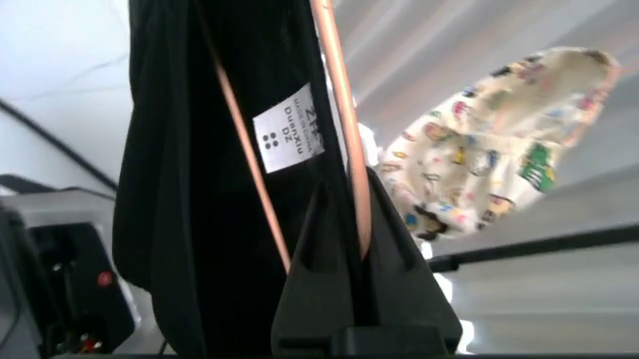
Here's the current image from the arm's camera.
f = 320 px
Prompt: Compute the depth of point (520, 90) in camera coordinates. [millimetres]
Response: 429mm

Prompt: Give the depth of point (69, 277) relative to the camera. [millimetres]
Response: 689mm

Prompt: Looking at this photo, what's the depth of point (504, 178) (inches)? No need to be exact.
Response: 13in

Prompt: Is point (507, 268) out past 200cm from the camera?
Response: no

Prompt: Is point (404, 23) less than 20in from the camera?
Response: no

